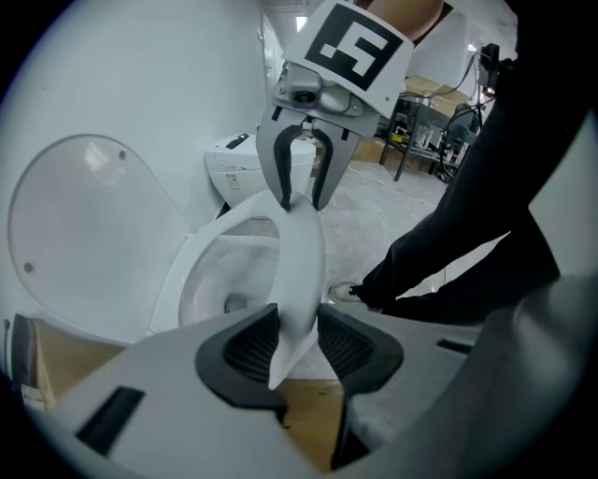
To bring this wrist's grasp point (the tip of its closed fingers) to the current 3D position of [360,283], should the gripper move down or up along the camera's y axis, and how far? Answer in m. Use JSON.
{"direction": "down", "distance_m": 0.189}

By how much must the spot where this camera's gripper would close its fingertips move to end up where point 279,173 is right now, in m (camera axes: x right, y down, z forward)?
(-0.029, -0.124, 0.035)

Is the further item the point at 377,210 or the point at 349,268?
the point at 377,210

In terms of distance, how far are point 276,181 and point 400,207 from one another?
4.329ft

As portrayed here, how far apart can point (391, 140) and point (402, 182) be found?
1.809 feet

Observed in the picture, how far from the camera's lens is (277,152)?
0.13m

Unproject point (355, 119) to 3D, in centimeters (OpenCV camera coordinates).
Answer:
(5.5, -11.5, 10.7)

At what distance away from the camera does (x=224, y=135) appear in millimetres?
855

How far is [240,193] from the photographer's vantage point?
80.0 cm

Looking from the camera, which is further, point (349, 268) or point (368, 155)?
point (368, 155)

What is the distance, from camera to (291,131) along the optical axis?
126 mm

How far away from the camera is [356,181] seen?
1.29 metres

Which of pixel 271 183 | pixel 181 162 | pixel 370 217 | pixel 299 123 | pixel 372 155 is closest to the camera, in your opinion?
pixel 299 123

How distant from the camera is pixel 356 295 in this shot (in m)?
0.62

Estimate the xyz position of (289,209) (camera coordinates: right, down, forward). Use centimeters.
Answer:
(-1.2, -3.6, 17.5)

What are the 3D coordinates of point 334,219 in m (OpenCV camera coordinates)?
(0.259, -0.131, 0.983)

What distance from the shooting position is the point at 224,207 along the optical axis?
3.275ft

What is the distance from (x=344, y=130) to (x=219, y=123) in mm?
1141

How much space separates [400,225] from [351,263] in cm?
55.5

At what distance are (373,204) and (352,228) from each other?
14.58 inches

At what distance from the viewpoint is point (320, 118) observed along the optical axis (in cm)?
11.2

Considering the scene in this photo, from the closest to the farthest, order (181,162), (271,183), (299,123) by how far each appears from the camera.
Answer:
1. (299,123)
2. (271,183)
3. (181,162)

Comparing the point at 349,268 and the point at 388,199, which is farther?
the point at 388,199

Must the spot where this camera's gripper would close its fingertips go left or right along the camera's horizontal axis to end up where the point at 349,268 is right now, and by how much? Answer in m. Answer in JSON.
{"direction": "right", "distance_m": 0.278}

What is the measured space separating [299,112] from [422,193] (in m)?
1.80

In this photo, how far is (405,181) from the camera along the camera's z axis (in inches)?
53.28

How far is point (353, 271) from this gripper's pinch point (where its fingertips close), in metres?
0.71
